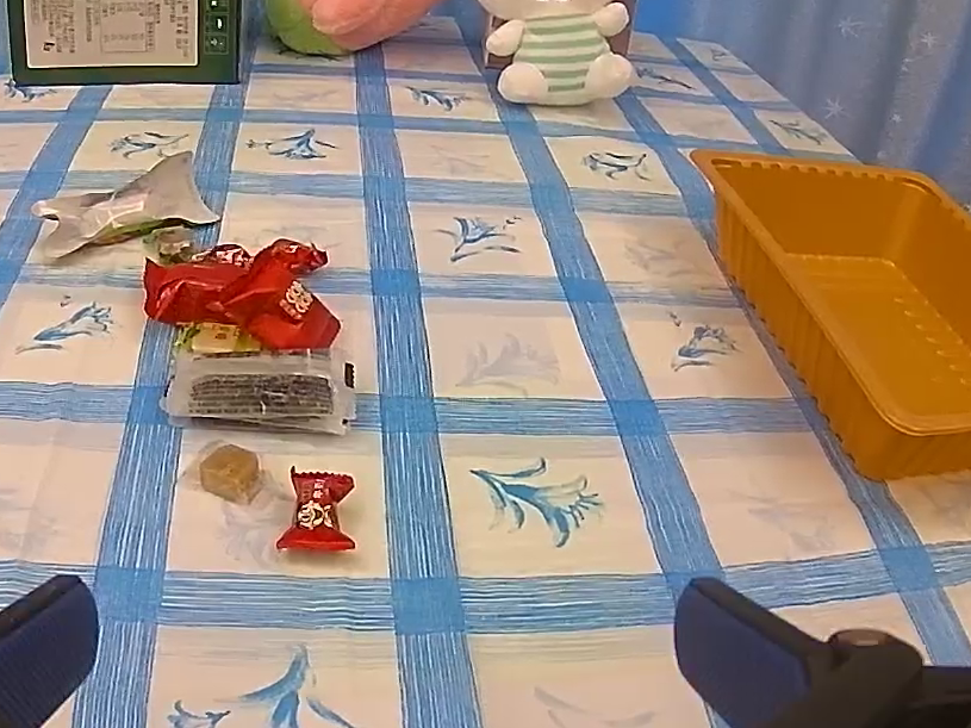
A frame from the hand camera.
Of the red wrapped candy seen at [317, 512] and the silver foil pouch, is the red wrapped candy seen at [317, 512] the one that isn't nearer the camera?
No
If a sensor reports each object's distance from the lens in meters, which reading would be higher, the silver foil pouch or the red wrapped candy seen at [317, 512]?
The silver foil pouch
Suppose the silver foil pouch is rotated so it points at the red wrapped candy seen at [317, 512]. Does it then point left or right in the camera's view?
Right
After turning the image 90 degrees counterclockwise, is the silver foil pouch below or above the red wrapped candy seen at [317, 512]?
Below
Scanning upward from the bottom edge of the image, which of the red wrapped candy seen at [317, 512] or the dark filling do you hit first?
The red wrapped candy
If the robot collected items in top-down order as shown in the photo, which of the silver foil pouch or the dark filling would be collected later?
The dark filling
